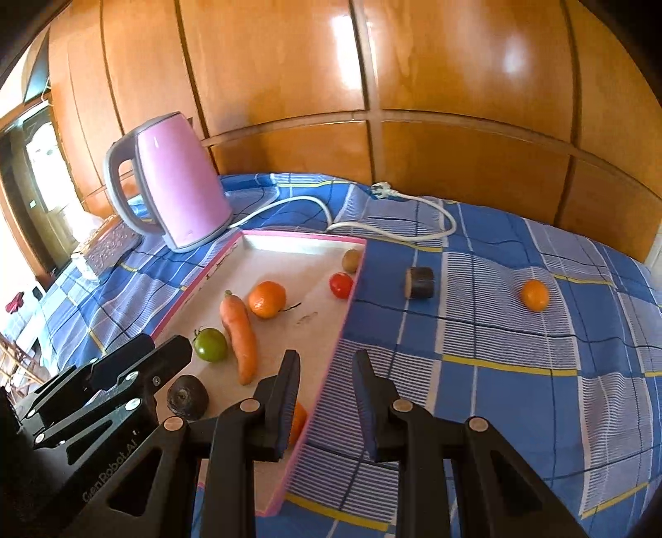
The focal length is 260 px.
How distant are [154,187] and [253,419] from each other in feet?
1.319

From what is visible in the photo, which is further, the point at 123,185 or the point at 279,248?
the point at 123,185

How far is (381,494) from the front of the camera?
0.132 meters

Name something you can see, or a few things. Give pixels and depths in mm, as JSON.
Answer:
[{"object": "dark round fruit", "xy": [187, 395], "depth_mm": 181}, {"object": "small brown fruit", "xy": [352, 259], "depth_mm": 292}, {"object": "green tomato", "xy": [210, 344], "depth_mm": 216}, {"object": "dark cut chunk", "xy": [420, 282], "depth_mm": 244}, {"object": "red tomato", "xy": [341, 284], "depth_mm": 264}, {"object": "blue checked cloth", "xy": [517, 373], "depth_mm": 178}]

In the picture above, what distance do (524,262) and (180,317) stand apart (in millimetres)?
444

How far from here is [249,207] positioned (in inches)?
18.69

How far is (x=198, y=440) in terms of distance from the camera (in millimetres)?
62

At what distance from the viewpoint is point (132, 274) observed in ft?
1.308

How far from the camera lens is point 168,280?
0.350 m

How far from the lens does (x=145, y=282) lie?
36.1cm

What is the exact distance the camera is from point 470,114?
0.291 meters

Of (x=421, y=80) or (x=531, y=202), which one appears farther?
(x=531, y=202)

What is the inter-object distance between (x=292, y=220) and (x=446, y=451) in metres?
0.389

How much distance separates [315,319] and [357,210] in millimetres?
221

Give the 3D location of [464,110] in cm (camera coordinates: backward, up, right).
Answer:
(-29.0, 28.9, 22.7)

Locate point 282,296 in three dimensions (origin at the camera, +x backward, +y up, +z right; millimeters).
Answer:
(-255, -8, -42)

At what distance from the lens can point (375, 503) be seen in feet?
0.418

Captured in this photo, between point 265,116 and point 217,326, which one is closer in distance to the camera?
point 217,326
